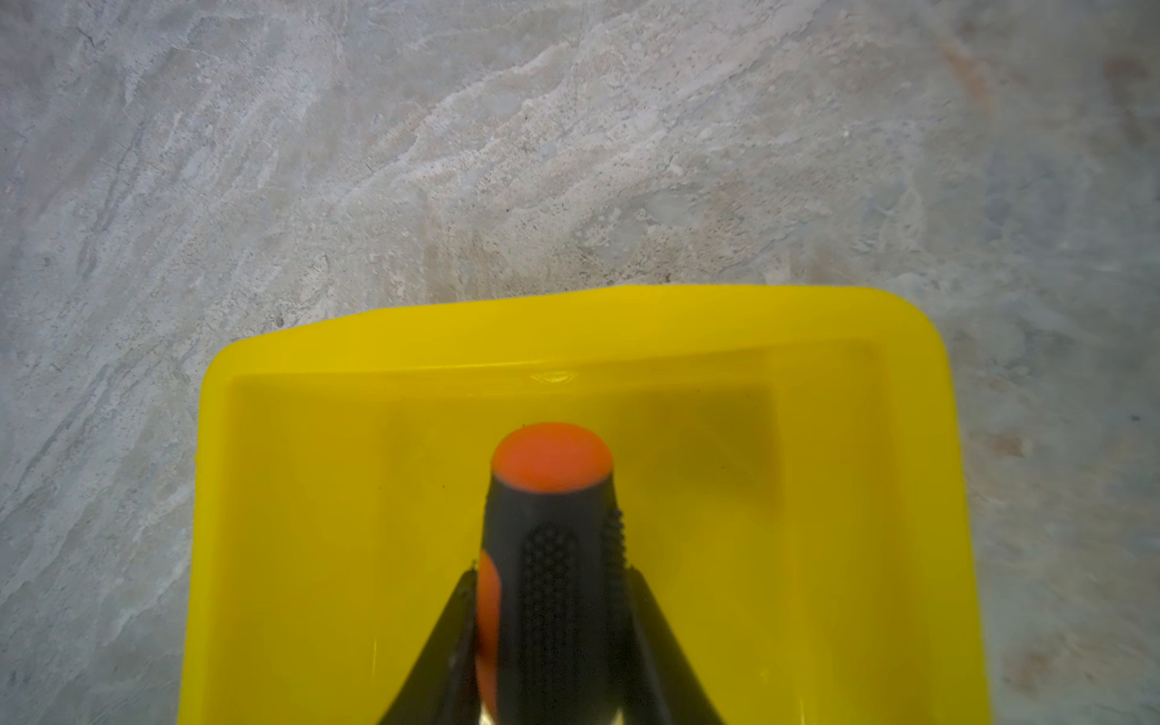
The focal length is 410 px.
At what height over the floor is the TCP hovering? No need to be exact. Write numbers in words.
Seven centimetres.
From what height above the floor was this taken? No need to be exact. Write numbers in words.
Sixteen centimetres.
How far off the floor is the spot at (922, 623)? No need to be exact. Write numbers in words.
Seven centimetres.
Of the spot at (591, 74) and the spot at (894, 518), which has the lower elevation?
The spot at (591, 74).
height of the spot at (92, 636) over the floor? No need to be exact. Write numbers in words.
Zero centimetres.
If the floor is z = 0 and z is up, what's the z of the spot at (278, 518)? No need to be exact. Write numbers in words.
Six centimetres.
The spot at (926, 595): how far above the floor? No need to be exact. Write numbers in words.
Seven centimetres.
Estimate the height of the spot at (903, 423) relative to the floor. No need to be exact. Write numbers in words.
Seven centimetres.
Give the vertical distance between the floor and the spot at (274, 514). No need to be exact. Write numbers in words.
Six centimetres.
